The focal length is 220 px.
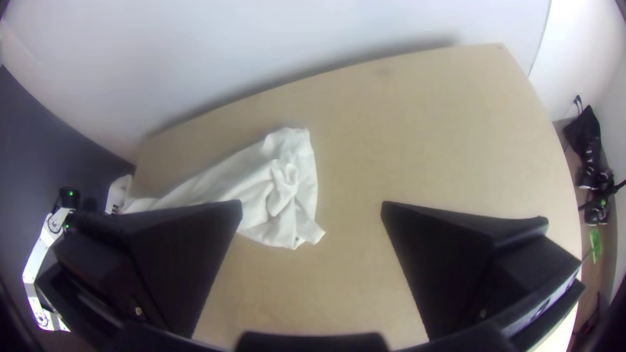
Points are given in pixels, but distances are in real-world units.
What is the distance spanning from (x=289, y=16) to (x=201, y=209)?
19.39 inches

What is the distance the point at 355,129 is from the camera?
1.245 feet

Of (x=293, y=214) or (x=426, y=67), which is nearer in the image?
(x=293, y=214)

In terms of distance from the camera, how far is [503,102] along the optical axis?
0.282 m

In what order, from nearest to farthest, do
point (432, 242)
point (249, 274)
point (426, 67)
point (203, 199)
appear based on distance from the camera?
point (432, 242), point (249, 274), point (426, 67), point (203, 199)

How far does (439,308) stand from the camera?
0.053 metres

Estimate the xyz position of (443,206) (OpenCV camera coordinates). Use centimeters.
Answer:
(18.2, 8.0, 26.8)

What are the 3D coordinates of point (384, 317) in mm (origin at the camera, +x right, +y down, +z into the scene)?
(96, 228, 230)

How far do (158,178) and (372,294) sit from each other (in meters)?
0.648

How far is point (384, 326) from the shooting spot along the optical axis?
0.223 metres

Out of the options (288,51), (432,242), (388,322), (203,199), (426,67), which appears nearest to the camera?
(432,242)

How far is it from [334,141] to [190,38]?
1.492 feet

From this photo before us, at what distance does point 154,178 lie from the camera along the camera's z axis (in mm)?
578

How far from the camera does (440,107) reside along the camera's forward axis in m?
0.331

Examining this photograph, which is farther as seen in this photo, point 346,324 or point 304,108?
point 304,108

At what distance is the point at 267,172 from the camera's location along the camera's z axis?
0.380 metres

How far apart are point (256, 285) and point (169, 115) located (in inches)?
29.52

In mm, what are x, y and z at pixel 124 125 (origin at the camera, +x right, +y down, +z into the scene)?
(-939, -120, 816)

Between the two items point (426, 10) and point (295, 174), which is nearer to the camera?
point (295, 174)

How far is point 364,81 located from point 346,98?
0.170 ft

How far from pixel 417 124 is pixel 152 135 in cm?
112.2

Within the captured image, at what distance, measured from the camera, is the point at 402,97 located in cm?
36.9

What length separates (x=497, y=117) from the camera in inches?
10.98
